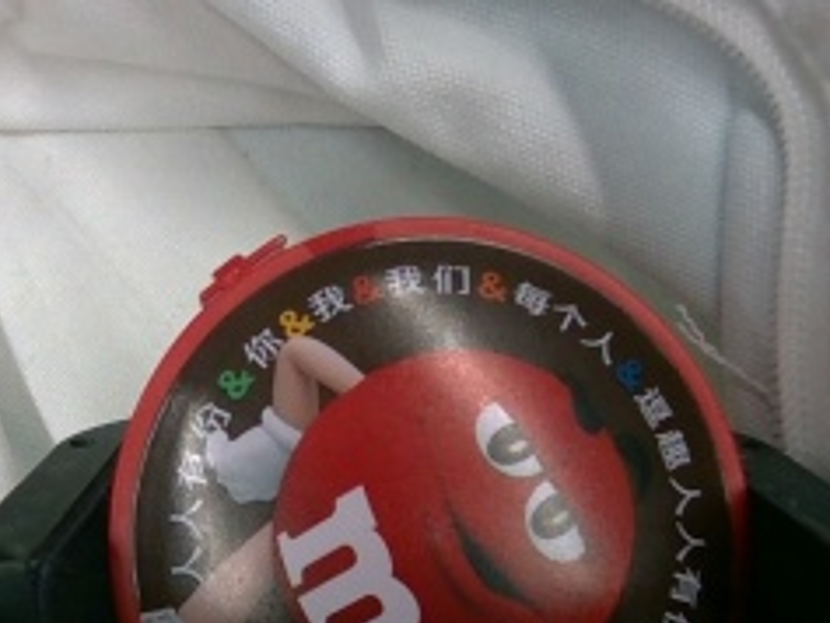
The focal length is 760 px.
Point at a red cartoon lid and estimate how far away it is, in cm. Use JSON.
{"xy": [429, 495], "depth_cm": 6.7}
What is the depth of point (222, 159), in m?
0.155
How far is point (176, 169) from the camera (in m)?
0.154
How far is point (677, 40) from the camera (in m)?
0.097
